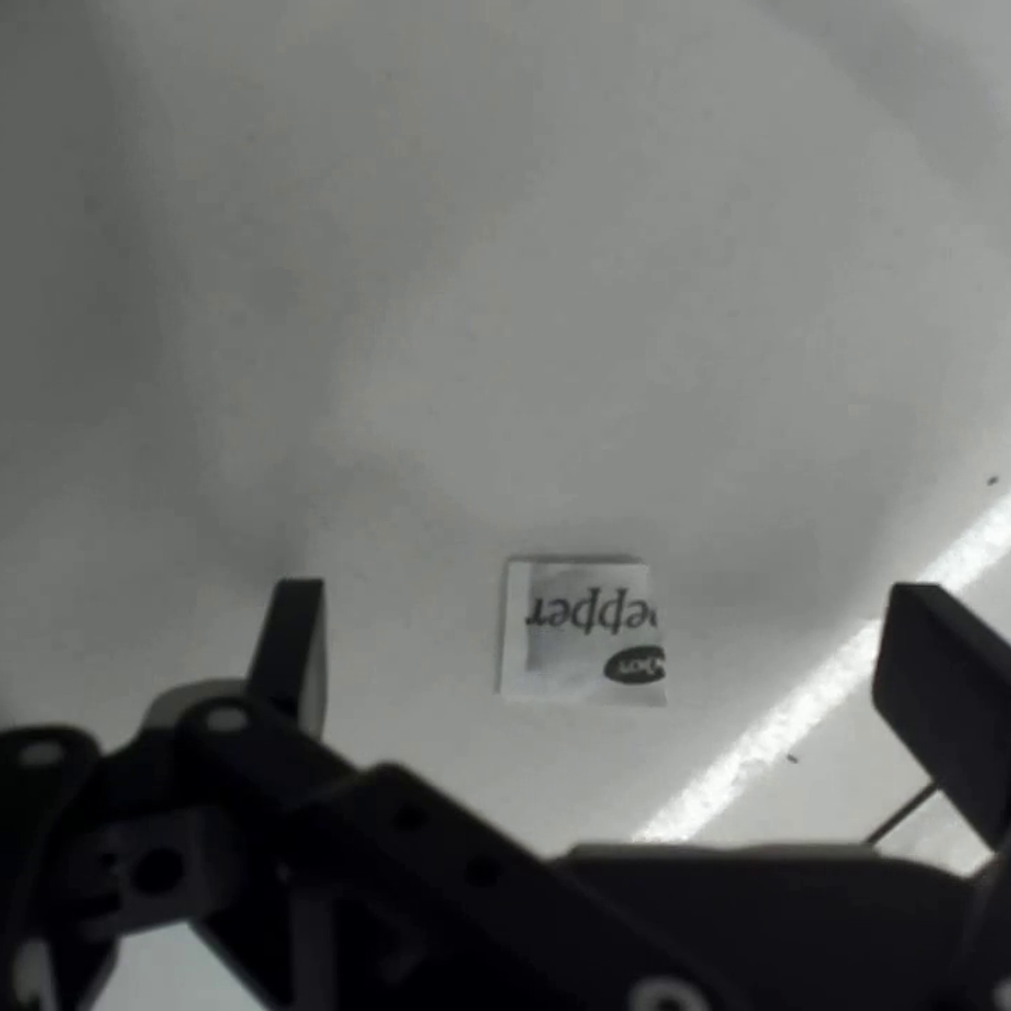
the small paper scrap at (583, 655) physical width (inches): 1.0
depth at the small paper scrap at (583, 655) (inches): 6.9
